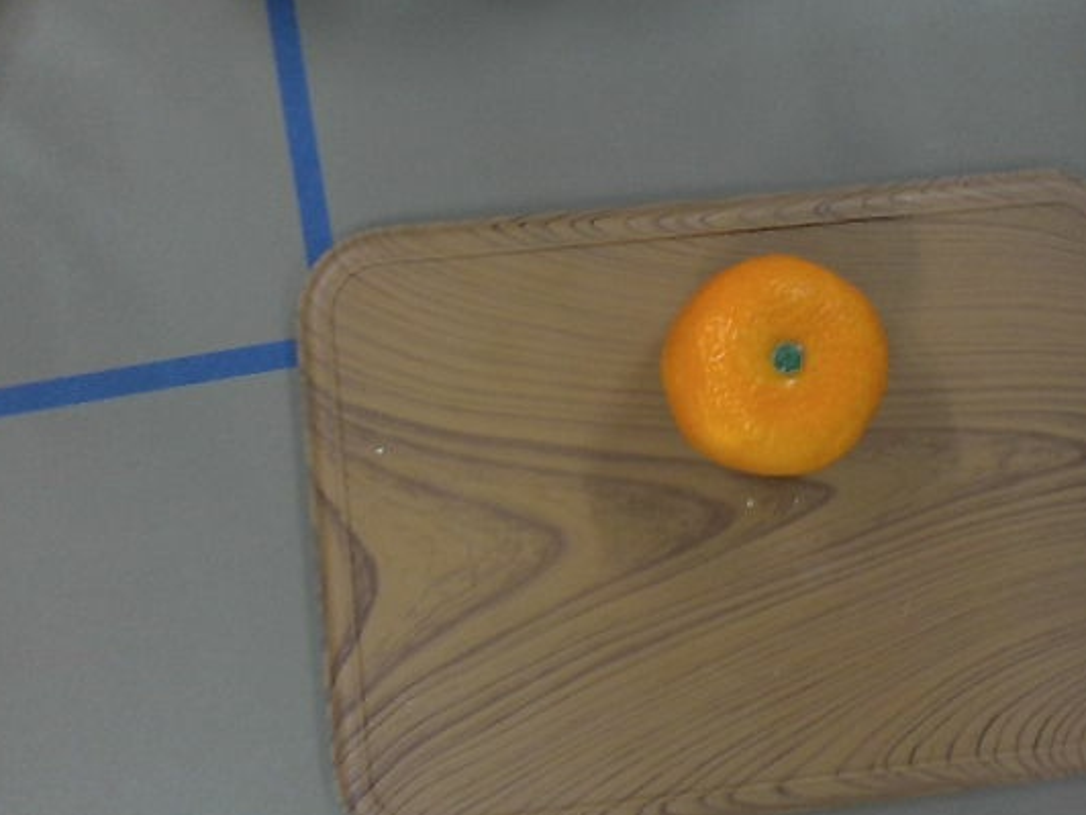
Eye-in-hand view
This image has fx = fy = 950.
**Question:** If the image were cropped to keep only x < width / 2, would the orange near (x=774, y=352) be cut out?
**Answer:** yes

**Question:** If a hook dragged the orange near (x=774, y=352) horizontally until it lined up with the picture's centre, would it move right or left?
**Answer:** left

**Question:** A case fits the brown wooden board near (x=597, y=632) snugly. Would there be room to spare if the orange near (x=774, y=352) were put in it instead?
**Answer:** yes

